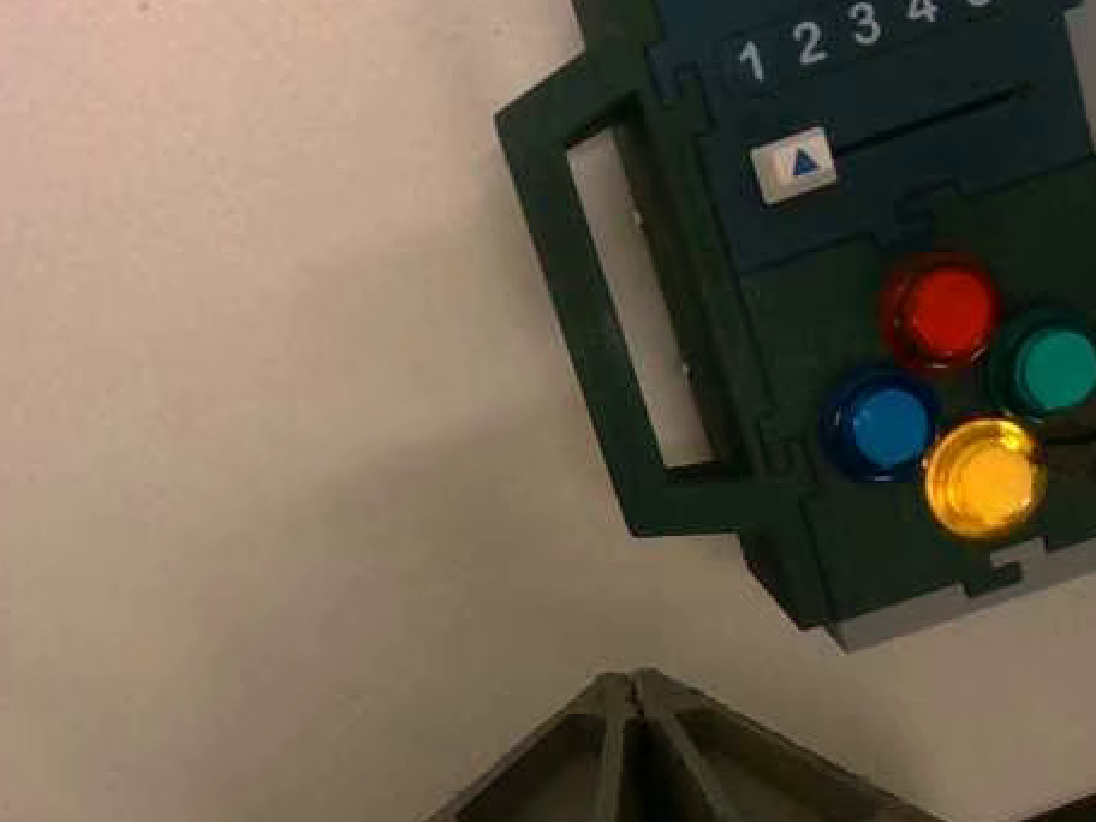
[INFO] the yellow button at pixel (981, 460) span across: 3.0 cm
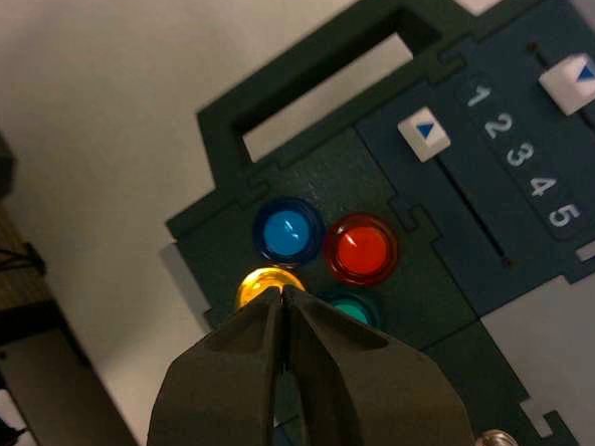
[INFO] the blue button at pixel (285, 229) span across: 2.0 cm
